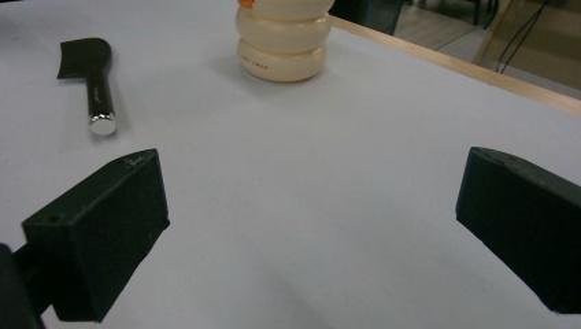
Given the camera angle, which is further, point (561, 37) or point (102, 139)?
point (561, 37)

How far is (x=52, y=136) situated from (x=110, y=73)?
0.109 meters

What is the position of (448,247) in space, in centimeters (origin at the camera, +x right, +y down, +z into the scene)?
(10.0, 5.3, 18.7)

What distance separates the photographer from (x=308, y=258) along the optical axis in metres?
0.177

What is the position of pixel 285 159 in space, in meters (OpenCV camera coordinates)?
(-0.003, -0.004, 0.239)

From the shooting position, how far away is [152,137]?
248 mm

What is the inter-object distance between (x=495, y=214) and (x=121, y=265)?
0.095 metres

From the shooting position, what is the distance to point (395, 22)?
6.443 ft

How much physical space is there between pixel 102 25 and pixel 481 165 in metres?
0.496

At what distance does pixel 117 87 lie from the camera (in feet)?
0.988

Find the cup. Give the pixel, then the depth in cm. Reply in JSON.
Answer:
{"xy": [282, 41], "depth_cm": 29.2}

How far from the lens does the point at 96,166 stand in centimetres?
22.0

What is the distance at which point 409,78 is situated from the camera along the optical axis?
35.6 centimetres

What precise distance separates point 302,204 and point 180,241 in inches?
3.21

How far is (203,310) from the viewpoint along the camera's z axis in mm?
152

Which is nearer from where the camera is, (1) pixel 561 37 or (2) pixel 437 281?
(2) pixel 437 281

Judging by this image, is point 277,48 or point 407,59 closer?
point 277,48

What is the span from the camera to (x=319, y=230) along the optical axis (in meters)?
0.192
